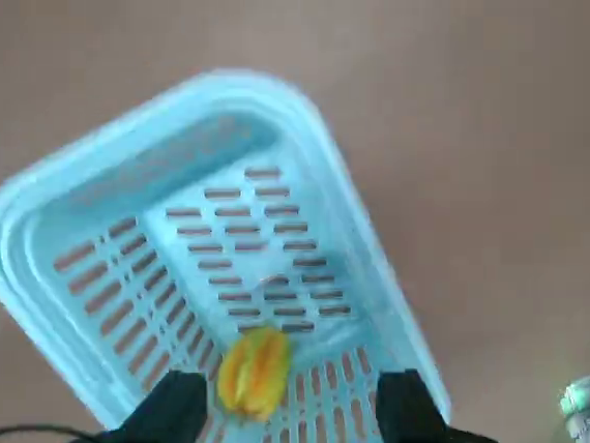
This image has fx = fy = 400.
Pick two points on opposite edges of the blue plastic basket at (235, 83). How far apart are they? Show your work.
Physical span ≈ 23.6 cm
Edge pixels: (75, 393), (377, 237)
Span in the image = √((377 − 75)² + (393 − 237)²) = 340 px
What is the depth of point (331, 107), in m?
0.396
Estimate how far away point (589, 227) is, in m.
0.450
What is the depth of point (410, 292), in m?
0.464
